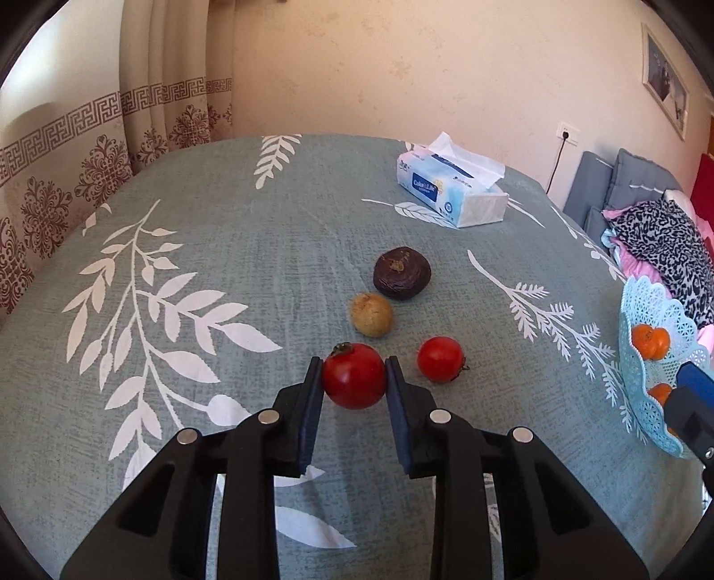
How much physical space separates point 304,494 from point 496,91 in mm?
1331

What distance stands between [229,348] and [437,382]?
13.0 cm

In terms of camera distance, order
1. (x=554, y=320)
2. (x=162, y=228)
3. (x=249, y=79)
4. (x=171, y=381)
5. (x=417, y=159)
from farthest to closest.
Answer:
(x=249, y=79) → (x=417, y=159) → (x=162, y=228) → (x=554, y=320) → (x=171, y=381)

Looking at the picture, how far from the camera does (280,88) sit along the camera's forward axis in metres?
0.76

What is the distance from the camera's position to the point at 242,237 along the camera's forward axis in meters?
0.23

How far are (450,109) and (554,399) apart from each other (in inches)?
43.93

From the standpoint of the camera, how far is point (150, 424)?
112mm

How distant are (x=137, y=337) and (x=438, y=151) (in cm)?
38.6

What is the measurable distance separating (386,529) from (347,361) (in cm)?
8.8

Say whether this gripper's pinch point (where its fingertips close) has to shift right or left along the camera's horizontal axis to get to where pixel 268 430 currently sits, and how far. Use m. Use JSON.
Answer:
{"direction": "left", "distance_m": 0.025}

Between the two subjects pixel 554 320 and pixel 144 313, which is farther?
pixel 554 320

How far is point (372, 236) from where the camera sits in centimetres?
24.8

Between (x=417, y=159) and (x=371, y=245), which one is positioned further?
(x=417, y=159)

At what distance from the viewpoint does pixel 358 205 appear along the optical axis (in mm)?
287

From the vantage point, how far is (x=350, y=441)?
0.13 meters

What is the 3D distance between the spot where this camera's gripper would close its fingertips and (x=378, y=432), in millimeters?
40

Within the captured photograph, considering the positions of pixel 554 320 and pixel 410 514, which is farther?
pixel 554 320

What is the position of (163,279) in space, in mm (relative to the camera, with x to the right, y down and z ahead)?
(-156, -12, 186)

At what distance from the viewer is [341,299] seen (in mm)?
196

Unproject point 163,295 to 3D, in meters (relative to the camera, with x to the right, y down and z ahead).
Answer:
(-0.148, 0.000, 0.176)

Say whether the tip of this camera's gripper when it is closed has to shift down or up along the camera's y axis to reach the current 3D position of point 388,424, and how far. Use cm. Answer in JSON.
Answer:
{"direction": "down", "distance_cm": 3.5}

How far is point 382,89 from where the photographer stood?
0.81m

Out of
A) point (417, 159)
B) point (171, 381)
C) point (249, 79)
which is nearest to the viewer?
point (171, 381)

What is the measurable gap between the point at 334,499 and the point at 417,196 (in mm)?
324

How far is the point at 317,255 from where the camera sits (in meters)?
0.23

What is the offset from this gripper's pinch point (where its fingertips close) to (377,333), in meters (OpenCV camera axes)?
(0.015, -0.011, 0.037)

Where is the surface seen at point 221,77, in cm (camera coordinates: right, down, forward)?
(-45.7, -74.7, 63.9)
